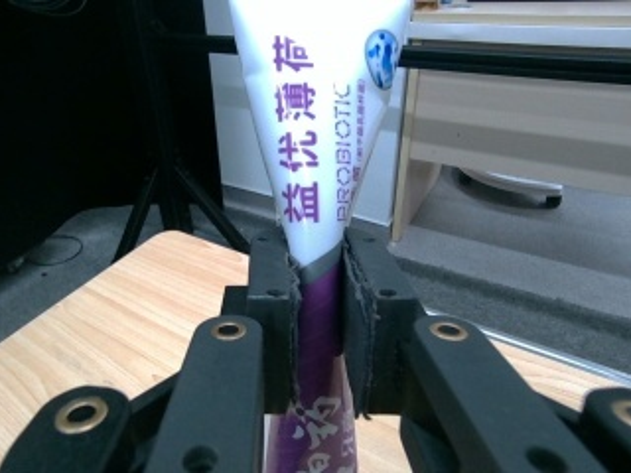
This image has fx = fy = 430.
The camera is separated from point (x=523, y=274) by 138 cm.
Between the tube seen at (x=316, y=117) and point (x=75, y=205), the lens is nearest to the tube seen at (x=316, y=117).
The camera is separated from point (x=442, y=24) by 109 cm.
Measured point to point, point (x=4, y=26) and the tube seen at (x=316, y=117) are 149 cm apart.
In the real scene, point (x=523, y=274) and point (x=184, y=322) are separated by 123 cm, point to point.
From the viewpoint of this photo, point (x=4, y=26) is 114 cm away.
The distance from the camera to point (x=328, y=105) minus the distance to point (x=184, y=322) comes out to -33 cm.
